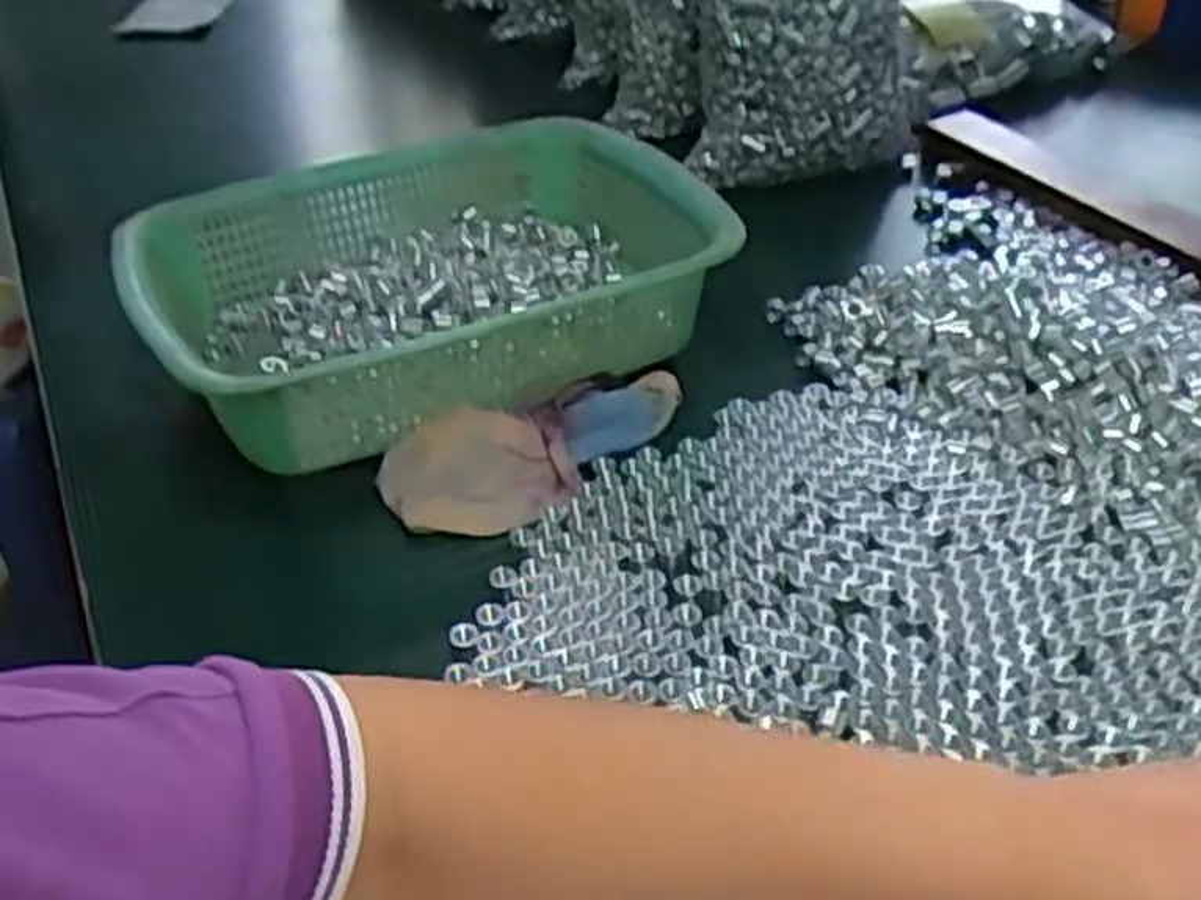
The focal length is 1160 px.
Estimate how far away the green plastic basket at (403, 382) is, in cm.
64.2
